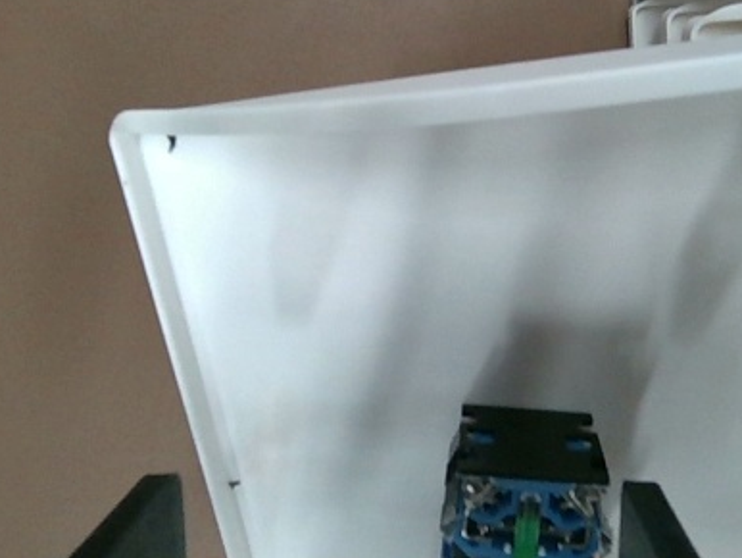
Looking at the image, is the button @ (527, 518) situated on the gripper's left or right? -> right
